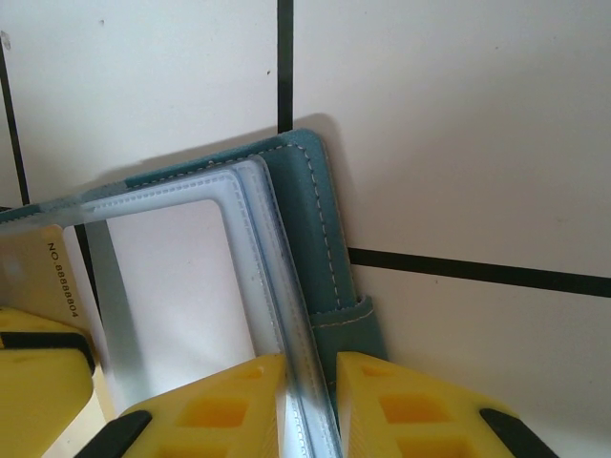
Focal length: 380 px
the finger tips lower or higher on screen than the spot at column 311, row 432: Higher
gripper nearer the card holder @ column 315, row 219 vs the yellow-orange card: The card holder
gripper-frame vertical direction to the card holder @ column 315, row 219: Up
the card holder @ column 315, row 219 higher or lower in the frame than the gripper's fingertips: Higher
